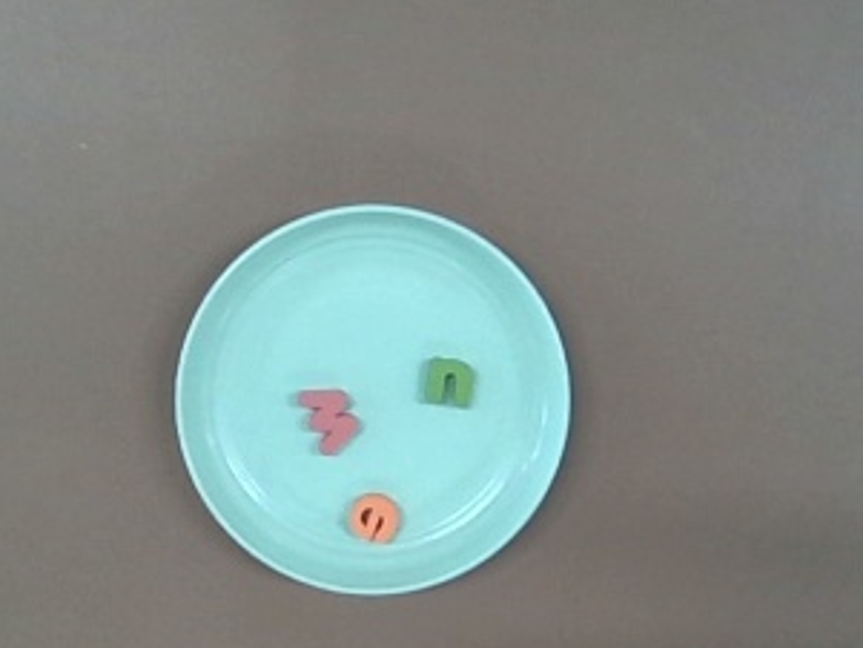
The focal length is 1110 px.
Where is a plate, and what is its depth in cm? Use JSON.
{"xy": [374, 313], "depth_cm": 56.9}
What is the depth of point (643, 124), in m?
0.55
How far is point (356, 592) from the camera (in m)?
0.58
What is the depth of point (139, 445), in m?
0.59
